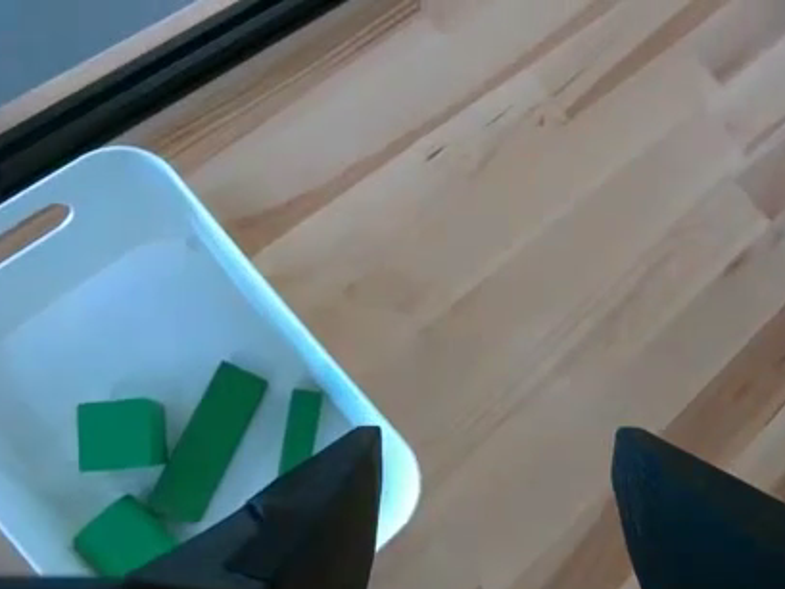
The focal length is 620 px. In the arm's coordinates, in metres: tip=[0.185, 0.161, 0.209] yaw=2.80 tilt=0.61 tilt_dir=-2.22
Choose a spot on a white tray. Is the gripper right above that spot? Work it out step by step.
White tray: pixel (133, 300)
Going straight down, the gripper lands at: (404, 479)
Gap right in the image ≈ -0.131 m
Gap up in the image ≈ 0.089 m
Image right, in the arm's axes = (cos(yaw), sin(yaw)) = (cos(2.80), sin(2.80)) = (-0.942, 0.335)
Image up, in the arm's axes = (-sin(yaw), cos(yaw)) = (-0.335, -0.942)
Move = gap right * image right + gap up * image up = -0.131 * (-0.942, 0.335) + 0.089 * (-0.335, -0.942) = (0.094, -0.128) m
Target = tip + move = (0.185, 0.161) + (0.094, -0.128) = (0.279, 0.033) m
Length of the move = sqrt(0.094^2 + (-0.128)^2) = 0.159 m
Lined up (within 0.02 m)? 0.159 >= 0.02, so no
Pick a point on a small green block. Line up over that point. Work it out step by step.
Small green block: pixel (125, 538)
Going straight down, the gripper lands at: (404, 479)
Gap right in the image ≈ -0.115 m
Gap up in the image ≈ -0.025 m
Image right, in the arm's axes = (cos(yaw), sin(yaw)) = (cos(2.80), sin(2.80)) = (-0.942, 0.335)
Image up, in the arm's axes = (-sin(yaw), cos(yaw)) = (-0.335, -0.942)
Move = gap right * image right + gap up * image up = -0.115 * (-0.942, 0.335) + (-0.025) * (-0.335, -0.942) = (0.117, -0.015) m
Target = tip + move = (0.185, 0.161) + (0.117, -0.015) = (0.302, 0.146) m
Length of the move = sqrt(0.117^2 + (-0.015)^2) = 0.118 m
Lined up to begin with (within 0.02 m)? 0.118 >= 0.02, so no
